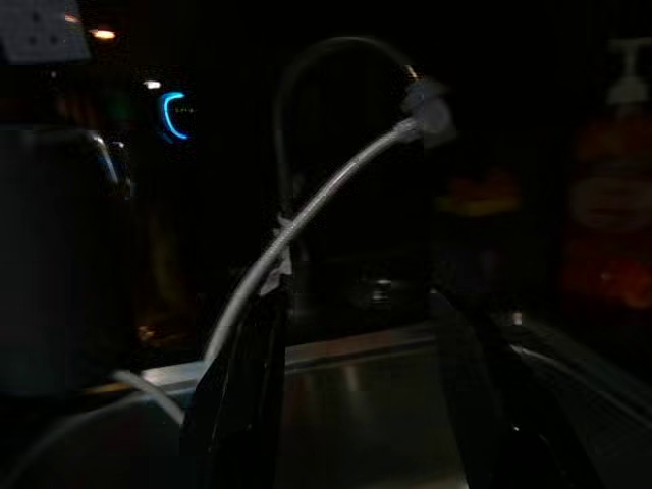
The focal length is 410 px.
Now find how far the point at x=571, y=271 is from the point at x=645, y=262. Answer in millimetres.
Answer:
68
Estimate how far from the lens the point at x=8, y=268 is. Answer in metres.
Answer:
0.332
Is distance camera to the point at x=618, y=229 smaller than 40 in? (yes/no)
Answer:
yes
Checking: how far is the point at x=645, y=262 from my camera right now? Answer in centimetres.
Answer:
41.6
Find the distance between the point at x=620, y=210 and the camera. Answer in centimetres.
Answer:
41.8
